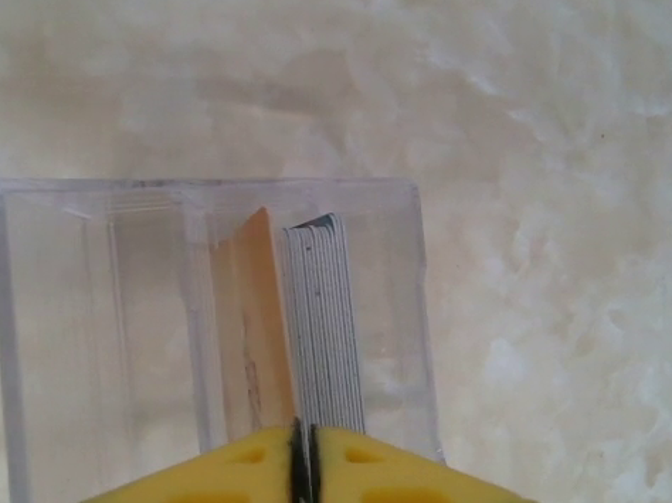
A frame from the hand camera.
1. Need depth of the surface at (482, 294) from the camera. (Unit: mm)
approximately 213 mm
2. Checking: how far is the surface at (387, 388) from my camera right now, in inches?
approximately 8 in
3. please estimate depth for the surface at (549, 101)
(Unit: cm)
approximately 23 cm
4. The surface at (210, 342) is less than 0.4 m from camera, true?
yes
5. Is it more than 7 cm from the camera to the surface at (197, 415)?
yes
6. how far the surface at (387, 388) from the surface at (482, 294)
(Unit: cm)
approximately 5 cm
